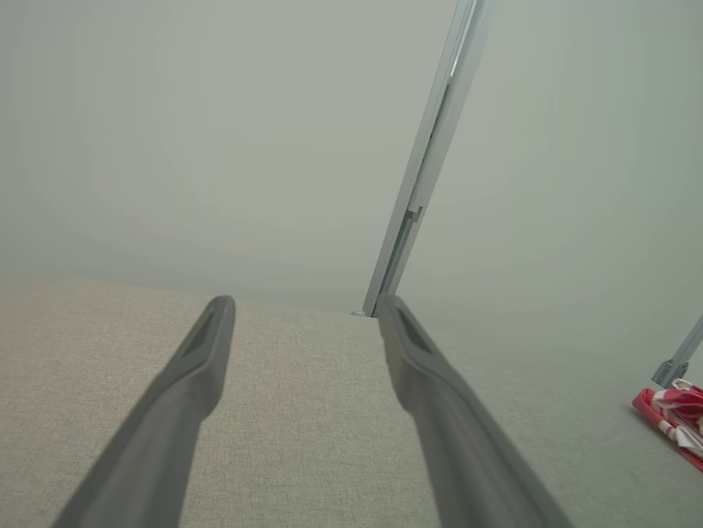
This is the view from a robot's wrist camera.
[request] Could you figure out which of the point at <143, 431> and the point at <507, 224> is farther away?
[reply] The point at <507, 224>.
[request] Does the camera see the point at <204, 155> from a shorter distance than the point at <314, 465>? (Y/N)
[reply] N.
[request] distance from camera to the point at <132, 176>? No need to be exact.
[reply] 24 in.
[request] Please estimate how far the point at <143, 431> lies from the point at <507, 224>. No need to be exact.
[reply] 35 in.
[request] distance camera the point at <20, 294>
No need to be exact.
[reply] 14 in.
